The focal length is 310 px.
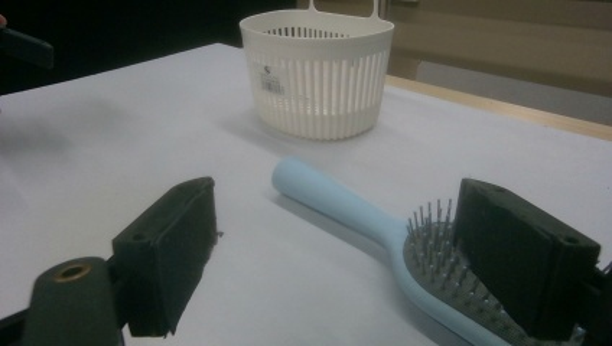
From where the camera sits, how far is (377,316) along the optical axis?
0.574ft

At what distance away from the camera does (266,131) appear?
1.137 ft

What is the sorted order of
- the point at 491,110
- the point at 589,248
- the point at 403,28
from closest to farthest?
the point at 589,248, the point at 491,110, the point at 403,28

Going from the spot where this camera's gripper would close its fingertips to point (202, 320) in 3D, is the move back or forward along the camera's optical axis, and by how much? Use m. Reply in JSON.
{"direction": "forward", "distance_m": 0.062}

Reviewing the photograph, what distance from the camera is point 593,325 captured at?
0.198ft

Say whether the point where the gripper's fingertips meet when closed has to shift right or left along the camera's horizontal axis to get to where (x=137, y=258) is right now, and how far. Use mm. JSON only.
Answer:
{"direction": "left", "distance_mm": 42}

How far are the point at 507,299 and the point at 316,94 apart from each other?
9.47 inches

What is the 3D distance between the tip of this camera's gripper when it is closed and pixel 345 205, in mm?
116

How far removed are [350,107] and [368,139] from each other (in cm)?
4.6

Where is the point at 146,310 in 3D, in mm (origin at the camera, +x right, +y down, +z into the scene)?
(-33, 28, 64)

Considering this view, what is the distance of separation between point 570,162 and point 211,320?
1.096ft

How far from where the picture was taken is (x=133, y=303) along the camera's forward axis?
0.064 metres

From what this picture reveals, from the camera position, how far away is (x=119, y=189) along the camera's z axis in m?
0.269

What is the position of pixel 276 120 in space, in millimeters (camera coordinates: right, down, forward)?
(-30, -55, 329)

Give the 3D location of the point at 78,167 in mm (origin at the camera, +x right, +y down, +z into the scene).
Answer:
(-216, -5, 297)

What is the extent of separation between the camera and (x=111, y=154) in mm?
315

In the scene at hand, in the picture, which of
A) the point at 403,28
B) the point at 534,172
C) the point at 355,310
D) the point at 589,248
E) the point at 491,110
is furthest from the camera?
the point at 403,28

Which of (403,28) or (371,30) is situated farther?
(403,28)

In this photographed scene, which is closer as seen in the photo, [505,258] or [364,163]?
[505,258]

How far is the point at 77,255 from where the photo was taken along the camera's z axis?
212mm

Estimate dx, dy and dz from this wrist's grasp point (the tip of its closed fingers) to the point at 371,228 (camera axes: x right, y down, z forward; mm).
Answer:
(36, 31, 101)

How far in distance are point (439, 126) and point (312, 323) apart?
26.6 cm

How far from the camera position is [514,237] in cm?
7.3

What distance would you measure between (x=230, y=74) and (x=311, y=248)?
0.380 m

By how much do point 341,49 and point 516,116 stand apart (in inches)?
11.48

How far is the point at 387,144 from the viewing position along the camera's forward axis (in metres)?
0.320

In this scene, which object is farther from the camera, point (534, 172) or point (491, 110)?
point (491, 110)
